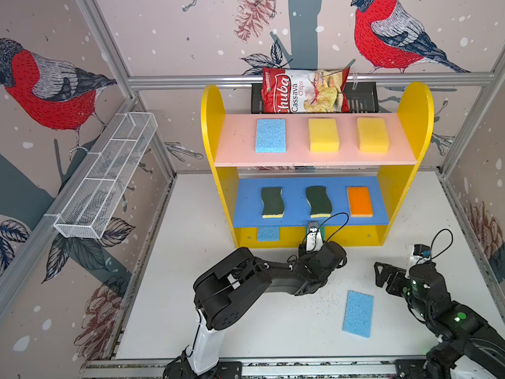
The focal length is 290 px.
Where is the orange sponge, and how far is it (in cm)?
(360, 199), 93.3 cm
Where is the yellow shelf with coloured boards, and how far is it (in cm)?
(273, 175), 126.1 cm
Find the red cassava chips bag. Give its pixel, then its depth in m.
(284, 91), 0.889 m
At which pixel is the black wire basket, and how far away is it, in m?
(361, 94), 0.956 m
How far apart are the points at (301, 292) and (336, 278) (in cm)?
26.8
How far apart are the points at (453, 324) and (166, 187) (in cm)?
113.9
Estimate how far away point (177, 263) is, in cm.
96.6
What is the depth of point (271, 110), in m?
0.909
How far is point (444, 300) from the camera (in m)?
0.614
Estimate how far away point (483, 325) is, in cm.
56.4
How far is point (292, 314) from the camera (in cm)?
85.5
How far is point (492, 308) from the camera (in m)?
0.871
